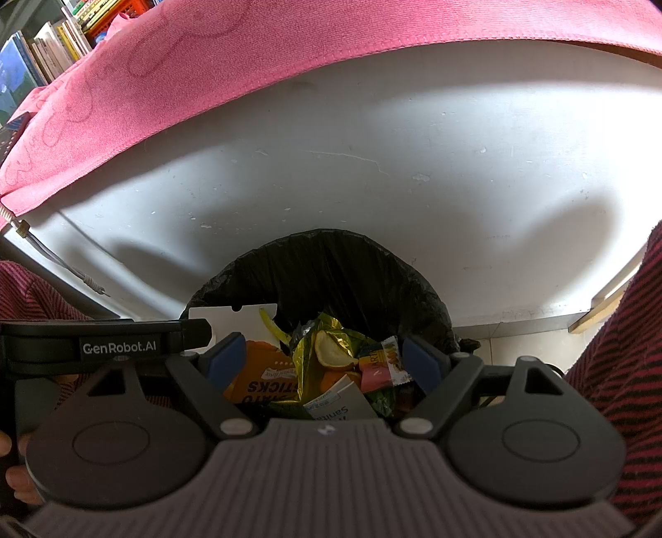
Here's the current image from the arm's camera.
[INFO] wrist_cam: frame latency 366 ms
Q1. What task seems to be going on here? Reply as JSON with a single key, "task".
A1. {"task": "putting rubbish into a lined bin"}

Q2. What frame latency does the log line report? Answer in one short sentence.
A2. The reported frame latency is 366 ms.

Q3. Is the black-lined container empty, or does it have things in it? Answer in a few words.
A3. It has things in it.

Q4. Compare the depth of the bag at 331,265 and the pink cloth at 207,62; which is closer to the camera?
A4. pink cloth

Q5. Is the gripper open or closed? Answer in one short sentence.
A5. The gripper is open.

